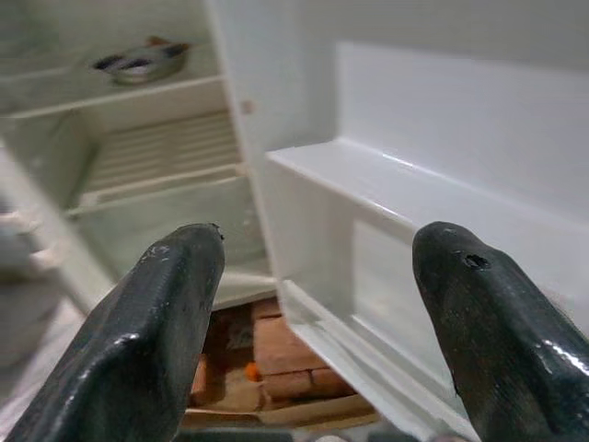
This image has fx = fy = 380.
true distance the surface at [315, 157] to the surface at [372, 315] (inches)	11.6
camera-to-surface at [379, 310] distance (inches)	22.2
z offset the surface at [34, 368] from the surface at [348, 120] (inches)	22.3
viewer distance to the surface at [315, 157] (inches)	16.5
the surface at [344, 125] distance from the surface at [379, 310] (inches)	11.4
